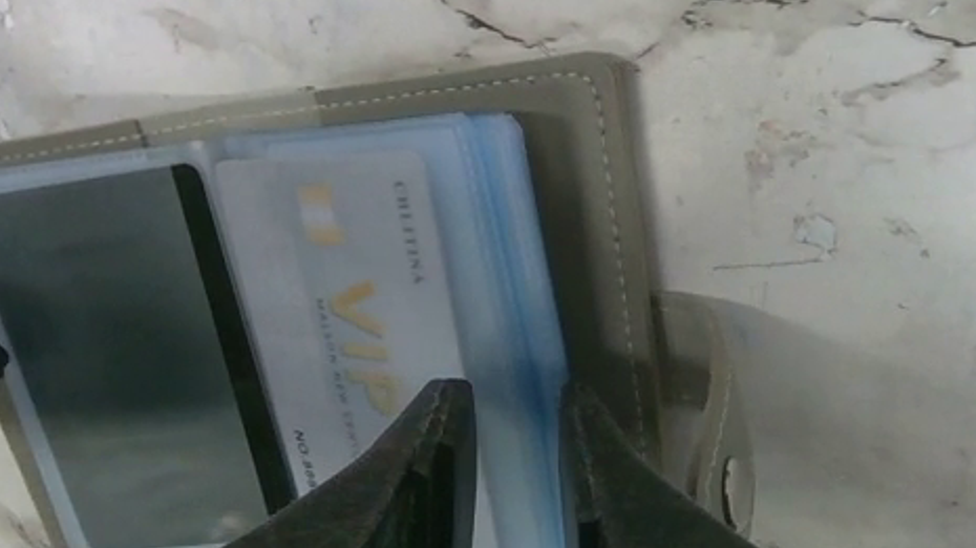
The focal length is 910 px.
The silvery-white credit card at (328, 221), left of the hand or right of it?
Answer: Left
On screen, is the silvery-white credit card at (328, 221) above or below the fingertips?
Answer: Above
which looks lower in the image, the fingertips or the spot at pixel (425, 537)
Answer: The spot at pixel (425, 537)
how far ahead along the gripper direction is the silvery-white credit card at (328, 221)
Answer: 3.2 cm
